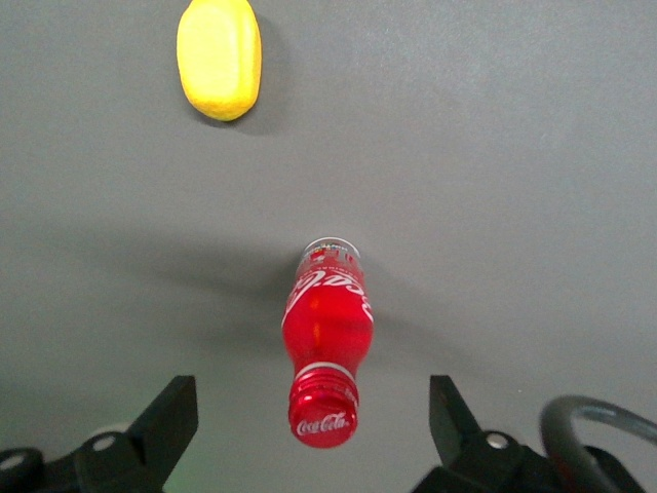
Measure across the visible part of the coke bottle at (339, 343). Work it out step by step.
Actual span ≈ 4.2 cm
Endpoints: (284, 343), (371, 343)
Span in pixels = 371 - 284 = 87 px
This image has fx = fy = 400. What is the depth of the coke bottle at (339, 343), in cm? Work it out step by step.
Distance from the camera = focal length × actual span / span in pixels = 400 × 4.2 / 87 = 19.3 cm
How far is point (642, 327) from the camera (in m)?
0.346
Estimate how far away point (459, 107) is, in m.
0.293
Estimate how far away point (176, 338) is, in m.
0.340
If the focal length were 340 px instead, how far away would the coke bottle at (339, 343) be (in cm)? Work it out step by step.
Distance from the camera = focal length × actual span / span in pixels = 340 × 4.2 / 87 = 16.4 cm
